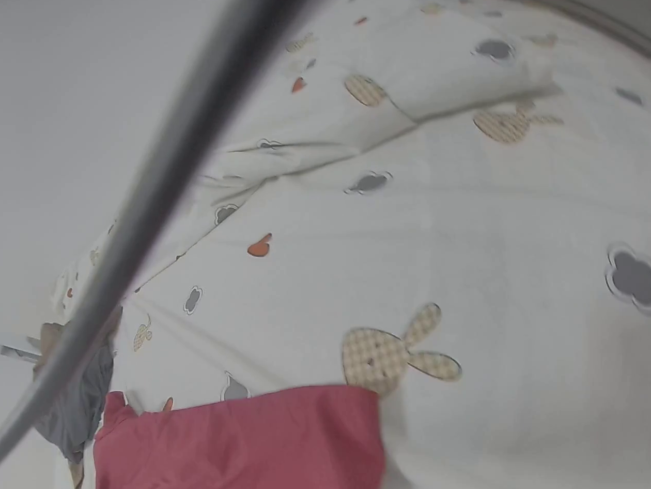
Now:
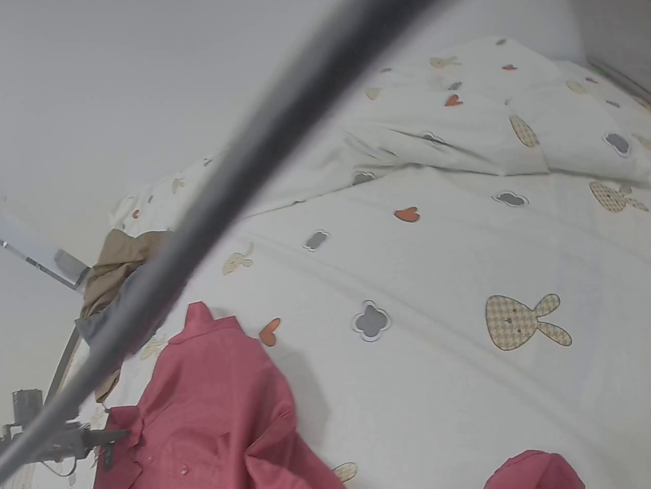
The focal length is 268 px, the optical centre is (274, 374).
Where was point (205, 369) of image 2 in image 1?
[118, 467]
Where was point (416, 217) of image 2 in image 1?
[266, 249]
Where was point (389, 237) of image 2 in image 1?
[245, 282]
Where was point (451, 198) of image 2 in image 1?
[303, 208]
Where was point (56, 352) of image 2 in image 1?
hidden
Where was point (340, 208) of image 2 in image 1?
[209, 255]
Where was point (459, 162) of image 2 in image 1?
[306, 159]
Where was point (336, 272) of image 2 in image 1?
[205, 338]
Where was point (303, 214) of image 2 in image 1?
[183, 270]
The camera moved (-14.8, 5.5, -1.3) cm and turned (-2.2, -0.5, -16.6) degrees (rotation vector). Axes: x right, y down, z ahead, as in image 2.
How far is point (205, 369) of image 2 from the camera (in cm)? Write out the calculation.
Same point in image 1: (118, 467)
Lens distortion: too large to triangulate
Depth ≈ 34.7 cm
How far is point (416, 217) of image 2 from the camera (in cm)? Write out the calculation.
Same point in image 1: (266, 249)
Lens distortion: too large to triangulate
Depth ≈ 29.8 cm
